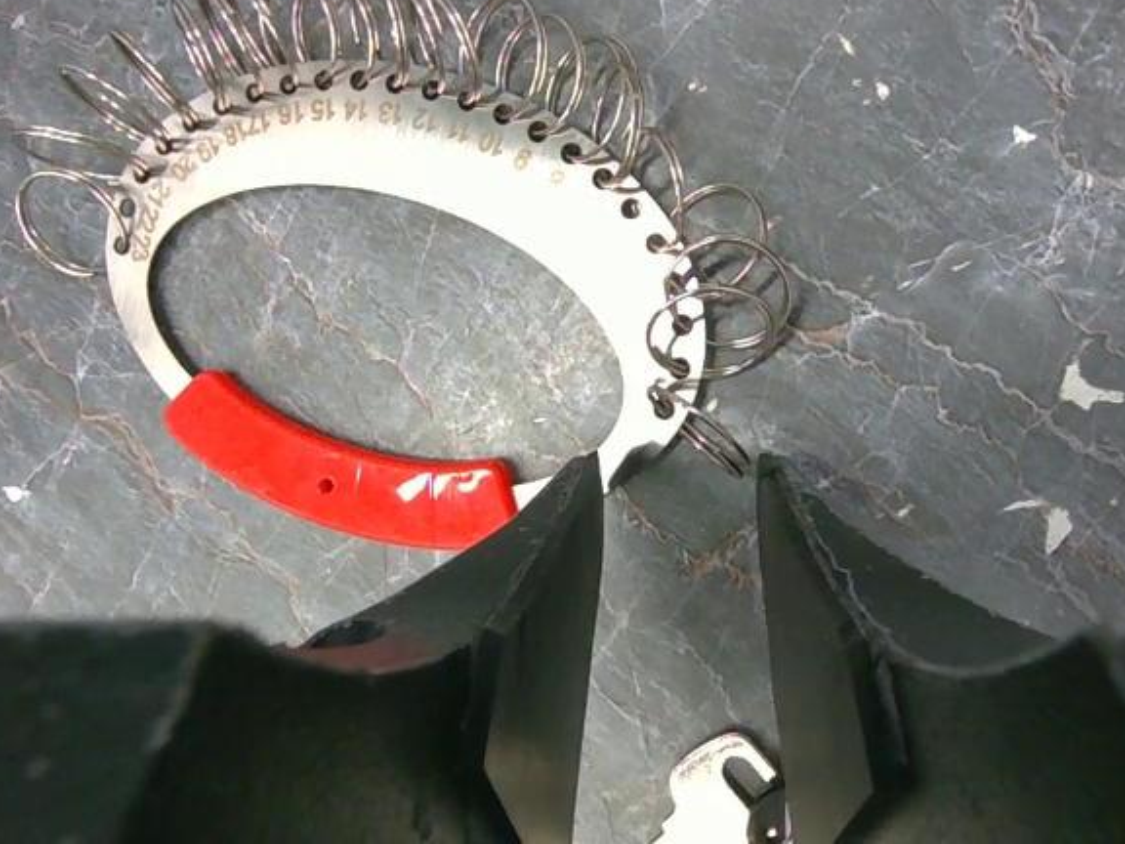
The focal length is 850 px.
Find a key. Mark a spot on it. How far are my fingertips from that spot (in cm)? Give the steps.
Where the fingertips would meet: pixel (678, 473), depth ≈ 15.0 cm
Key: pixel (711, 796), depth ≈ 16.0 cm
Ahead = object depth - fingertip depth = 16.0 - 15.0 = 1.0 cm
Right of the fingertips ≈ 0.6 cm
Down from the fingertips ≈ 6.3 cm
Straight-line distance = sqrt(ahead^2 + right^2 + down^2) = sqrt(1.0^2 + 0.6^2 + 6.3^2) = 6.4 cm
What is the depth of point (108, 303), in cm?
18.5
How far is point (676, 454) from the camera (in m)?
0.161
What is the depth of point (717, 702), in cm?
16.0
